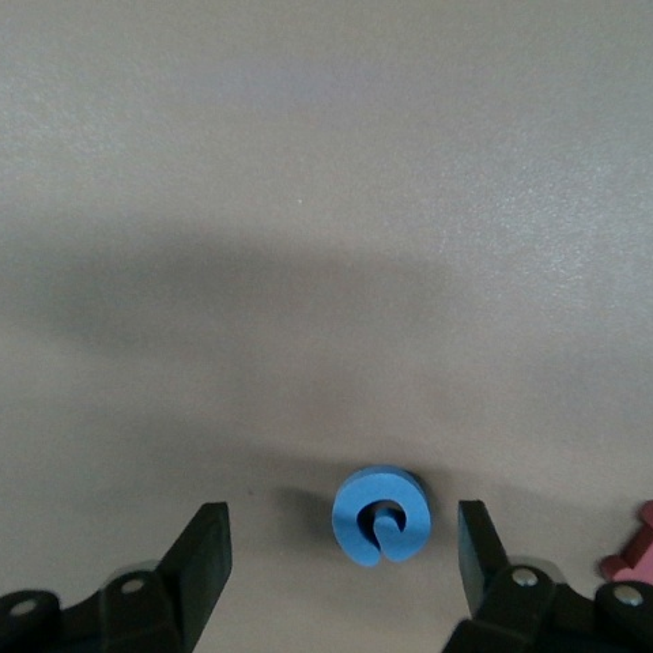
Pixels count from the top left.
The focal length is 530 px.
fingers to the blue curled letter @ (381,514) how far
about 1.2 centimetres
